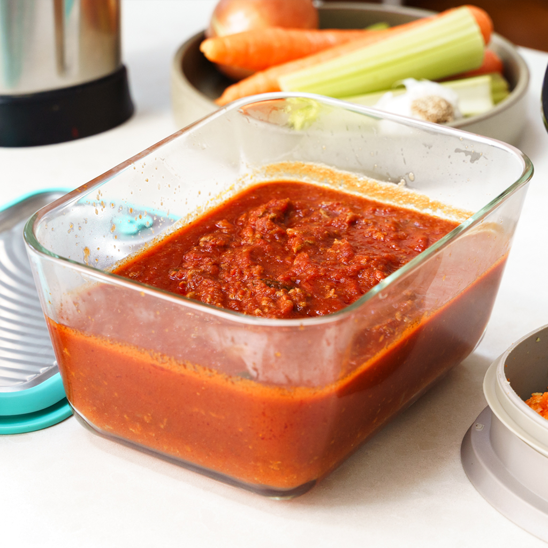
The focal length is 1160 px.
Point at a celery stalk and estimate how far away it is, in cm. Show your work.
Location: (396, 59)
Opposite edges: (283, 90), (480, 36)
Size in pixels = √((480 − 283)² + (90 − 36)²) = 204 px
Physical size ≈ 14.5 cm
Distance from the camera = focal length × physical size ÷ size in pixels = 1160 × 14.5 ÷ 204 = 82.5 cm
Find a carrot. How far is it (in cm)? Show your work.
Location: (329, 54)
Opposite edges: (218, 100), (482, 10)
Size in pixels = √((482 − 218)² + (100 − 10)²) = 279 px
Physical size ≈ 20.2 cm
Distance from the camera = focal length × physical size ÷ size in pixels = 1160 × 20.2 ÷ 279 = 84.0 cm
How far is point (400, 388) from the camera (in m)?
0.473
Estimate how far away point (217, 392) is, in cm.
43.0
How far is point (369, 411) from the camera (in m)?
0.457
